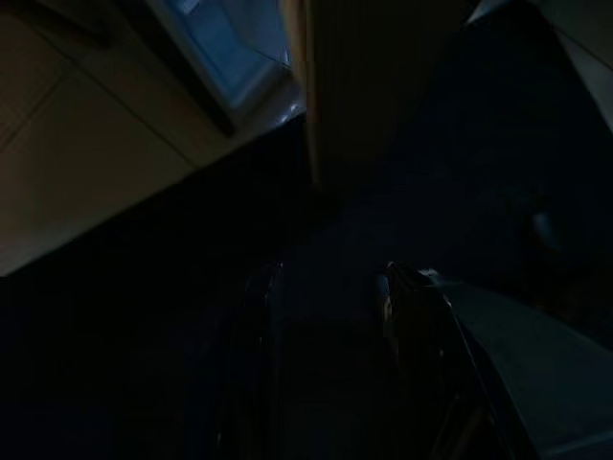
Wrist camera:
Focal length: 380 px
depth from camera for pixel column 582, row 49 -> The z-distance from the camera to pixel column 582, row 49 is 27.0in.
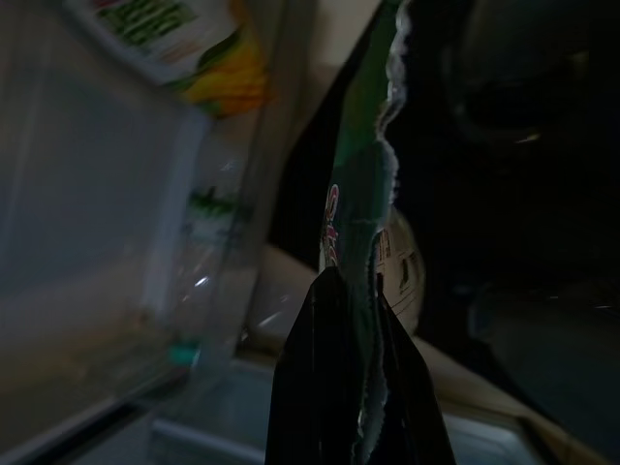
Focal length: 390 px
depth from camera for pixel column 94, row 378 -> The z-distance from the camera to pixel column 94, row 378 is 12.6in.
